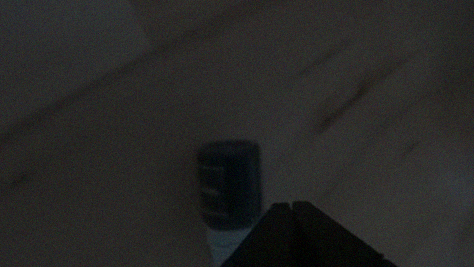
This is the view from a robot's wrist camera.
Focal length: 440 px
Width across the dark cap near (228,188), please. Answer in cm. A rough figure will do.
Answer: 2 centimeters
